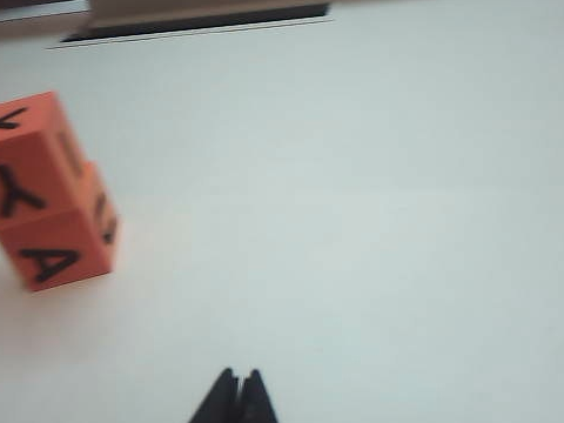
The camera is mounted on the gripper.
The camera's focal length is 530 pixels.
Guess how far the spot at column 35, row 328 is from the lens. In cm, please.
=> The distance from the camera to the spot at column 35, row 328 is 30.4 cm.
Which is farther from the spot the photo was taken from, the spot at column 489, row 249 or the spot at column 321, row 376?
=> Of the spot at column 489, row 249 and the spot at column 321, row 376, the more distant from the viewpoint is the spot at column 489, row 249.
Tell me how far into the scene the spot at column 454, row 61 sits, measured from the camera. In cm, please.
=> The spot at column 454, row 61 is at a depth of 47.0 cm.
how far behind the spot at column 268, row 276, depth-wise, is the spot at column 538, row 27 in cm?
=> The range offset of the spot at column 538, row 27 beyond the spot at column 268, row 276 is 19.3 cm.
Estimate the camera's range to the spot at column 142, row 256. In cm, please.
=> The distance between the lens and the spot at column 142, row 256 is 33.5 cm.
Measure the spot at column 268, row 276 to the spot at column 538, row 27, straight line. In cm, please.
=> Measured point to point, the spot at column 268, row 276 and the spot at column 538, row 27 are 37.9 cm apart.
